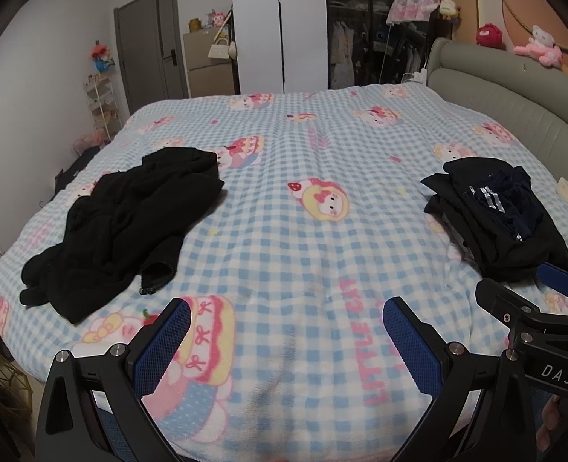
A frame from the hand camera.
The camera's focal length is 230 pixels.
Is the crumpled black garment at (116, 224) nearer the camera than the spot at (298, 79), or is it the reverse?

the crumpled black garment at (116, 224)

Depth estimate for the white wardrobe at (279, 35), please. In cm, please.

146.4cm

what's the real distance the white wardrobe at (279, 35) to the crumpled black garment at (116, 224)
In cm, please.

200.1cm

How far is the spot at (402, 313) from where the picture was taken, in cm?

8.9cm

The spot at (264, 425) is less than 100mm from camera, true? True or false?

false

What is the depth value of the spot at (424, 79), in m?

1.056m

